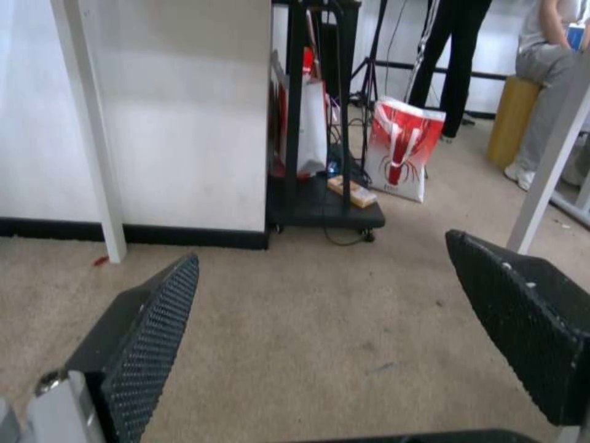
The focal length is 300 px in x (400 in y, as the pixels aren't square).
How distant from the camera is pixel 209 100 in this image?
796mm

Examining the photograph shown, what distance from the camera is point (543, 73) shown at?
157.5cm

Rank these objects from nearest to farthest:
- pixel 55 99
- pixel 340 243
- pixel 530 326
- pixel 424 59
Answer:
1. pixel 530 326
2. pixel 55 99
3. pixel 340 243
4. pixel 424 59

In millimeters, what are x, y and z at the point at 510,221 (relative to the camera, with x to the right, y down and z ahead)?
(936, -22, 1324)

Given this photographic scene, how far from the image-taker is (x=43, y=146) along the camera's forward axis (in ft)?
2.660

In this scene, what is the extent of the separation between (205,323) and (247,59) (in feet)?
1.675

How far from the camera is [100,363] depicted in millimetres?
65

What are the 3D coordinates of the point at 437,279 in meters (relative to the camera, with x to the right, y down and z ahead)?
(0.441, 0.123, 0.952)

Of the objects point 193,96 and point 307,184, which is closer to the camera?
point 193,96

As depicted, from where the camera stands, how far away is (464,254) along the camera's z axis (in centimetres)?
10.9

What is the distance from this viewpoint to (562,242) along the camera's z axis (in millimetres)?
1214

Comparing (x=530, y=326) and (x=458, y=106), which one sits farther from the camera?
(x=458, y=106)

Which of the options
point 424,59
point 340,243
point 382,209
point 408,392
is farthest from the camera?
point 424,59

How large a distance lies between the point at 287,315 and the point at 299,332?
51mm

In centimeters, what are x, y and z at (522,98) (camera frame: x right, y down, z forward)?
(129.2, -56.2, 172.8)

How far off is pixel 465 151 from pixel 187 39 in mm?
1948

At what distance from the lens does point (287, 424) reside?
1.846 feet

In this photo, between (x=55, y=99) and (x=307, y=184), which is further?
(x=307, y=184)

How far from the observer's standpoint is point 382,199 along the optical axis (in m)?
1.350

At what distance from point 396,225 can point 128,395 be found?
119.4 centimetres

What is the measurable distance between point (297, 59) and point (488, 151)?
1685mm

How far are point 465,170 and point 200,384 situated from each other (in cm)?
173.8

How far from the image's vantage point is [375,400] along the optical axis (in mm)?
618
